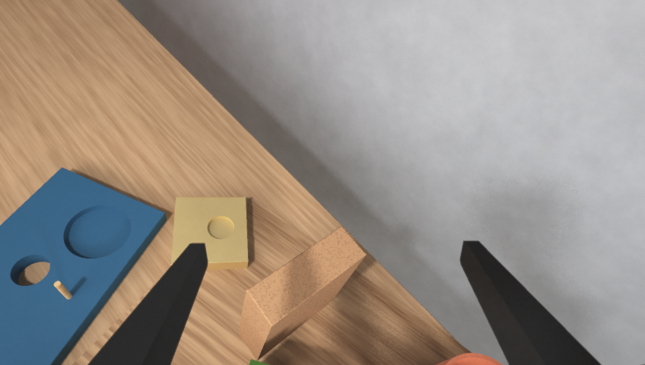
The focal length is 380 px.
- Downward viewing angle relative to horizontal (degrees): 53
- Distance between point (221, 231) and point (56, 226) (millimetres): 139
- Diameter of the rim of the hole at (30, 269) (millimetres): 27
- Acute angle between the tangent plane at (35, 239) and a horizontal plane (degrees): 0
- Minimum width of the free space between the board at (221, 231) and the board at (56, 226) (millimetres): 8
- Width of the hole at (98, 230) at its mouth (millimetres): 53
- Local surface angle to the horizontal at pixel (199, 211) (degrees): 0
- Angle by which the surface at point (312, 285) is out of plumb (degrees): 90
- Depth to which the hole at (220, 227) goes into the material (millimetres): 4
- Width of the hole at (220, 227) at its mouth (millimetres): 25
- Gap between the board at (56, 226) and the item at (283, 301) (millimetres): 111
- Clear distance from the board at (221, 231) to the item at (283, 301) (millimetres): 45
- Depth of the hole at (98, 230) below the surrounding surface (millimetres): 7
